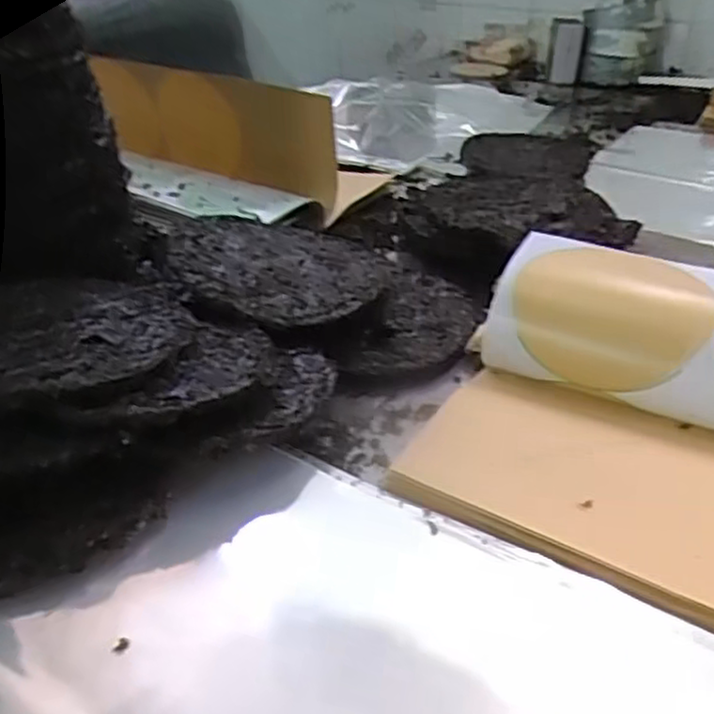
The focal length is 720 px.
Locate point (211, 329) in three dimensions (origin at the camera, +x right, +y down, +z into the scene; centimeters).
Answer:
(-11.6, -2.2, 57.8)

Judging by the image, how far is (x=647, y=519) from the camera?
0.47 metres

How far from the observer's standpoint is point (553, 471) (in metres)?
0.51

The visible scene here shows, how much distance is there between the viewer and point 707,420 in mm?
560

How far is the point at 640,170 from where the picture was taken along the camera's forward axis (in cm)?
117.0

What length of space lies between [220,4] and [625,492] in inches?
94.05

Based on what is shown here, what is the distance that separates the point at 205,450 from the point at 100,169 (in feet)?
1.19

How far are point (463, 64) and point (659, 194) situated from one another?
40.31 inches

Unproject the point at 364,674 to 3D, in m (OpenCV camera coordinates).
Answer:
(0.005, 0.211, 0.480)

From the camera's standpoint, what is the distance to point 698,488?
1.650 feet

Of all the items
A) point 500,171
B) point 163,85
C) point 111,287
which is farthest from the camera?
point 500,171

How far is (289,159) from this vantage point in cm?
98.1

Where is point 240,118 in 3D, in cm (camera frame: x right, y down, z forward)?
(-15.7, -32.2, 97.3)

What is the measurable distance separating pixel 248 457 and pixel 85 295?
0.20m

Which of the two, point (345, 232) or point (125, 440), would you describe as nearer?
point (125, 440)

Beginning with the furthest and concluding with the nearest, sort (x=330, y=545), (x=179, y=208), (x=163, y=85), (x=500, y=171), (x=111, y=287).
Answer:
(x=500, y=171) → (x=163, y=85) → (x=179, y=208) → (x=111, y=287) → (x=330, y=545)

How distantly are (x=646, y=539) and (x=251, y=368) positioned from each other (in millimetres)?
285

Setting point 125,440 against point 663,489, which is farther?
point 663,489

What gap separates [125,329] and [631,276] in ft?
1.39

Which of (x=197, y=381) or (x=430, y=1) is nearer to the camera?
(x=197, y=381)

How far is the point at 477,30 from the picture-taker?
2086 millimetres

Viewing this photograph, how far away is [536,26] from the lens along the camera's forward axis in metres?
1.88

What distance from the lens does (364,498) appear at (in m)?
0.50
